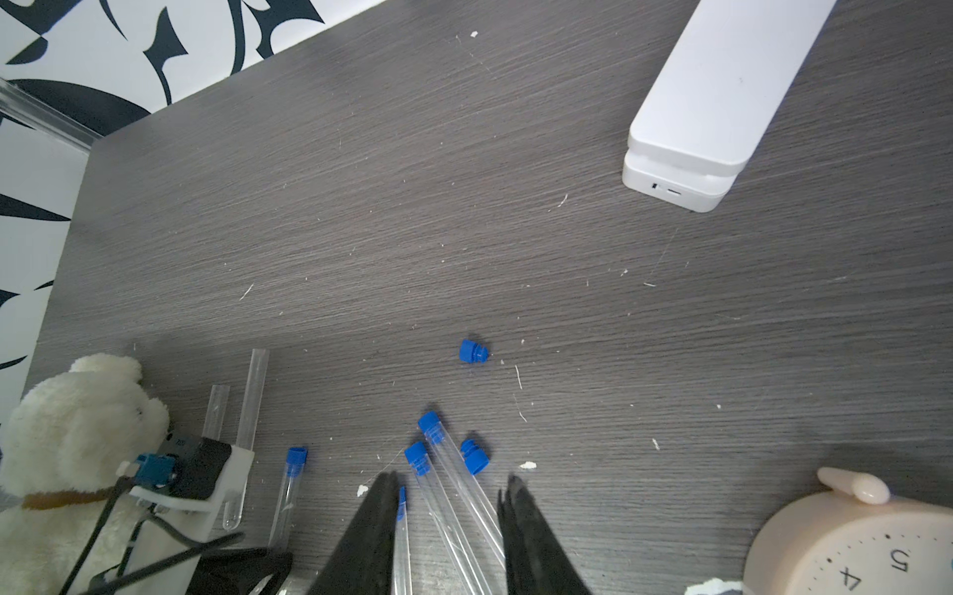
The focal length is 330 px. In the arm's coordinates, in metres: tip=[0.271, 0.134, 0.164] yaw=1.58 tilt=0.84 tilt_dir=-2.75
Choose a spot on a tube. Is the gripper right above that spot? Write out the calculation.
Tube: pixel (448, 531)
Spot straight below the gripper: (547, 444)
Gap right in the image ≈ -0.073 m
Gap up in the image ≈ -0.056 m
Image right, in the arm's axes = (cos(yaw), sin(yaw)) = (cos(1.58), sin(1.58)) = (-0.009, 1.000)
Image up, in the arm's axes = (-sin(yaw), cos(yaw)) = (-1.000, -0.009)
Move = gap right × image right + gap up × image up = -0.073 × (-0.009, 1.000) + (-0.056) × (-1.000, -0.009) = (0.057, -0.072) m
Target = tip + move = (0.271, 0.134) + (0.057, -0.072) = (0.328, 0.062) m
Length of the move = √(0.057² + (-0.072)²) = 0.092 m
Lined up (within 0.02 m)? 0.092 ≥ 0.02, so no
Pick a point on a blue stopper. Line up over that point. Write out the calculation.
Blue stopper: pixel (474, 354)
Spot straight below the gripper: (547, 444)
Gap right in the image ≈ -0.047 m
Gap up in the image ≈ 0.058 m
Image right, in the arm's axes = (cos(yaw), sin(yaw)) = (cos(1.58), sin(1.58)) = (-0.009, 1.000)
Image up, in the arm's axes = (-sin(yaw), cos(yaw)) = (-1.000, -0.009)
Move = gap right × image right + gap up × image up = -0.047 × (-0.009, 1.000) + 0.058 × (-1.000, -0.009) = (-0.058, -0.048) m
Target = tip + move = (0.271, 0.134) + (-0.058, -0.048) = (0.213, 0.086) m
Length of the move = √((-0.058)² + (-0.048)²) = 0.075 m
Already lined up (within 0.02 m)? 0.075 ≥ 0.02, so no
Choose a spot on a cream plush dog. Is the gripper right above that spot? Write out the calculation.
Cream plush dog: pixel (87, 420)
Spot straight below the gripper: (547, 444)
Gap right in the image ≈ -0.364 m
Gap up in the image ≈ 0.010 m
Image right, in the arm's axes = (cos(yaw), sin(yaw)) = (cos(1.58), sin(1.58)) = (-0.009, 1.000)
Image up, in the arm's axes = (-sin(yaw), cos(yaw)) = (-1.000, -0.009)
Move = gap right × image right + gap up × image up = -0.364 × (-0.009, 1.000) + 0.010 × (-1.000, -0.009) = (-0.007, -0.364) m
Target = tip + move = (0.271, 0.134) + (-0.007, -0.364) = (0.264, -0.230) m
Length of the move = √((-0.007)² + (-0.364)²) = 0.364 m
Lined up (within 0.02 m)? 0.364 ≥ 0.02, so no
